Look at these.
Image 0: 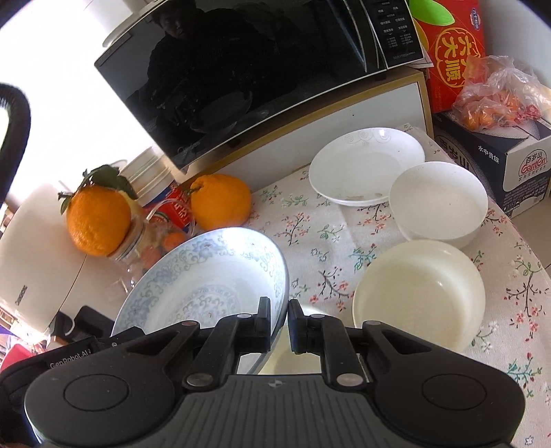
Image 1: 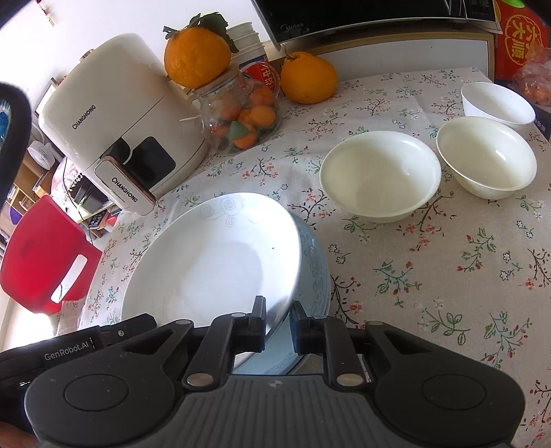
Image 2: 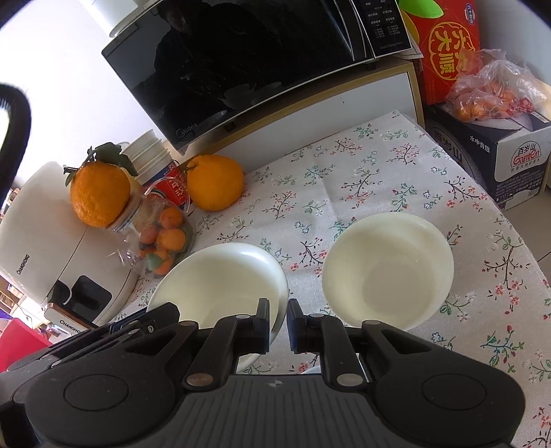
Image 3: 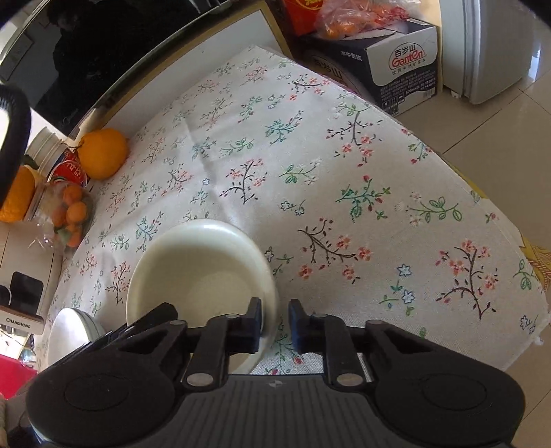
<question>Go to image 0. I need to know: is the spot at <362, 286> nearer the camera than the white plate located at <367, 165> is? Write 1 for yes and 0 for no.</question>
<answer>1</answer>
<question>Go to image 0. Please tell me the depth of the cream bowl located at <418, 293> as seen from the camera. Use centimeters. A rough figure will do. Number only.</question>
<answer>22</answer>
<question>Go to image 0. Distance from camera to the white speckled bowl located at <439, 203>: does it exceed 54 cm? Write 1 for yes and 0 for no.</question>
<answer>0</answer>
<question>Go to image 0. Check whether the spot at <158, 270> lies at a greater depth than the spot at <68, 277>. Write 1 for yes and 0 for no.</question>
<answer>0</answer>
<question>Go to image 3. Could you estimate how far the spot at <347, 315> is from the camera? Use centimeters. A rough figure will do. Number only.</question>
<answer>16</answer>
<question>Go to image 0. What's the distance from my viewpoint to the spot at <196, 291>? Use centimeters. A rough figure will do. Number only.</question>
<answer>20</answer>
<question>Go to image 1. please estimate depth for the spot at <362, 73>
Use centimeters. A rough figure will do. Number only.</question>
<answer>41</answer>
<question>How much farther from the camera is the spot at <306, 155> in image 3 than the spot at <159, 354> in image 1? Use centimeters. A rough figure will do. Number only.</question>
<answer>17</answer>
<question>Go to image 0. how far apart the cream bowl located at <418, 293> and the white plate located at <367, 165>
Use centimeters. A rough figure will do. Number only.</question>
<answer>22</answer>
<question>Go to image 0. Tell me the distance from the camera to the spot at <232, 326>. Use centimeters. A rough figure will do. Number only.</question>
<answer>9</answer>
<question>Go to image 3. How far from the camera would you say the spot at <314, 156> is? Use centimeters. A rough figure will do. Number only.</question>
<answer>23</answer>
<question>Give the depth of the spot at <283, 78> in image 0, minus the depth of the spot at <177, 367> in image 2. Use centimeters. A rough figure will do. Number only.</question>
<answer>24</answer>
